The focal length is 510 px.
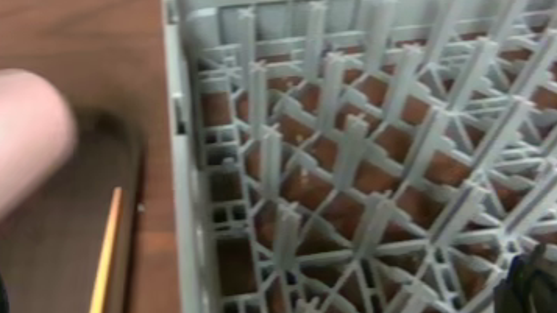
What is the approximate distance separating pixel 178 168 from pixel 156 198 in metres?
0.112

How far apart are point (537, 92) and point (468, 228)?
151 millimetres

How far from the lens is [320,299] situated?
328 millimetres

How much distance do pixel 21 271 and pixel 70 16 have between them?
262 millimetres

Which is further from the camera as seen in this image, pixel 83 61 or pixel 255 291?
pixel 83 61

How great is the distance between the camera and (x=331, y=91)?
0.360m

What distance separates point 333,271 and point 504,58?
0.844 feet

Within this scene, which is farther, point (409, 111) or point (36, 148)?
point (409, 111)

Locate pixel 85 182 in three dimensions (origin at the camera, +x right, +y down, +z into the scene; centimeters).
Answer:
(-14.8, 2.0, 37.9)

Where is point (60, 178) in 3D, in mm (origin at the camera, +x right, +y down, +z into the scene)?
(-168, 17, 381)

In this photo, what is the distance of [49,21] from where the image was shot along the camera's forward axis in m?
0.478

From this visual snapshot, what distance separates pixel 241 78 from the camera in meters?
0.424

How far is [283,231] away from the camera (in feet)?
0.940

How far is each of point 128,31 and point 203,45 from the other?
3.65 inches

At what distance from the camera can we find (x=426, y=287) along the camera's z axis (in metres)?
0.324

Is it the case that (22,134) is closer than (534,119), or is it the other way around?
(22,134)

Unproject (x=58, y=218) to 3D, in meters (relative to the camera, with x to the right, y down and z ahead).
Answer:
(-0.161, 0.045, 0.362)

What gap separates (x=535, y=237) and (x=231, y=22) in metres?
0.280

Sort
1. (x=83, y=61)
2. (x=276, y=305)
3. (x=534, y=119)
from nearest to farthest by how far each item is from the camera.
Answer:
(x=276, y=305), (x=534, y=119), (x=83, y=61)

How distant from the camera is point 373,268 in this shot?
1.105 ft

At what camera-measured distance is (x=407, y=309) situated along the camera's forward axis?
31.5 cm

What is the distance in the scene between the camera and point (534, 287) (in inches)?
3.44

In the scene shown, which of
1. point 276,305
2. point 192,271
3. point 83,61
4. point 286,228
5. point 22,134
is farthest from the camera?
point 83,61
